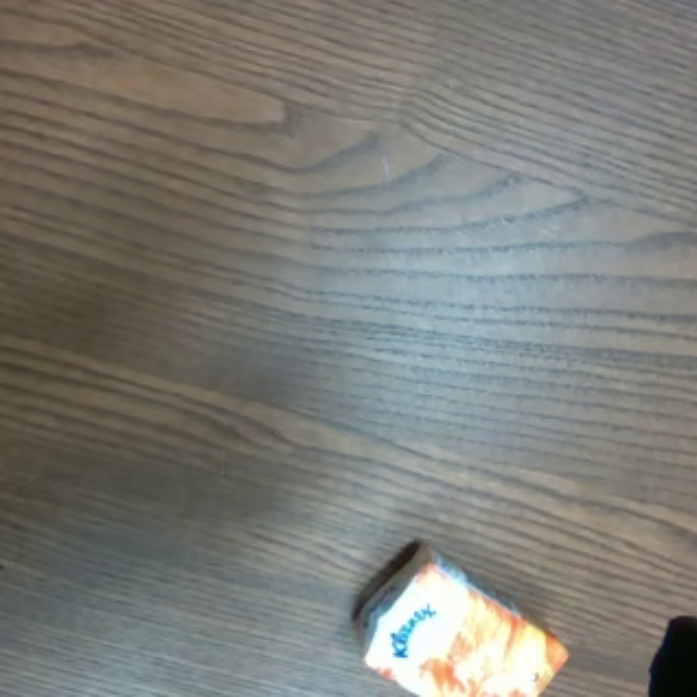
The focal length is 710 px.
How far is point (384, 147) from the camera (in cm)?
29.6
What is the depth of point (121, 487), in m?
0.31
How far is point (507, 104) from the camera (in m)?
0.30
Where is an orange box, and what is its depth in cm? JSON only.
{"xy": [452, 643], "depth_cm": 29.4}
